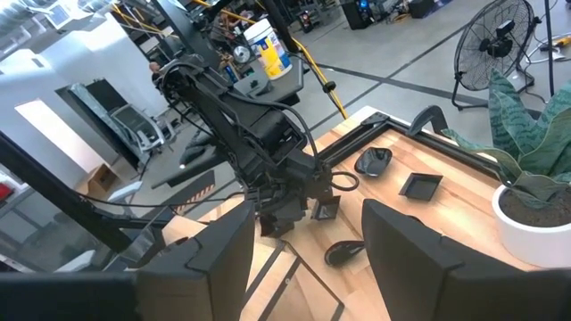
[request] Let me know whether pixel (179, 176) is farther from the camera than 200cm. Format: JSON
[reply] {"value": false}
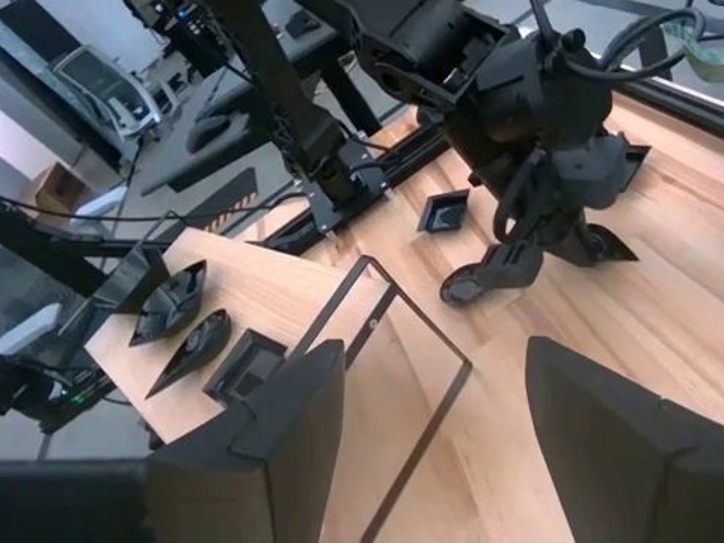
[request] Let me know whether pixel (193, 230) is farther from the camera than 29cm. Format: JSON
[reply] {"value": true}
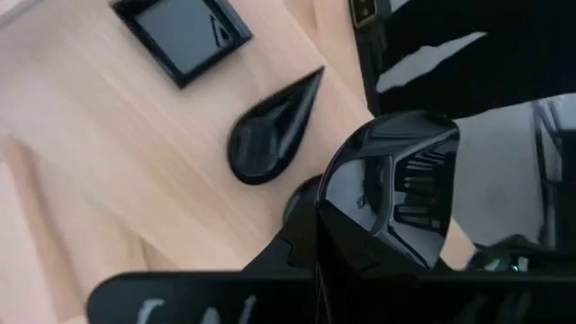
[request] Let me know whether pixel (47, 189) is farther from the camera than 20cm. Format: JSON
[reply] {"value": true}
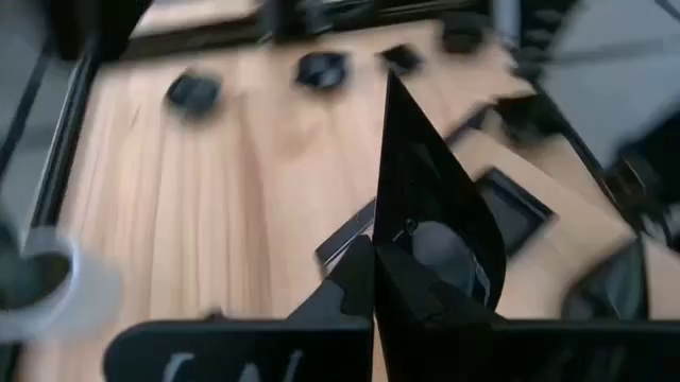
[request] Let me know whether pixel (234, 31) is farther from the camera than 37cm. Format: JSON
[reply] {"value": true}
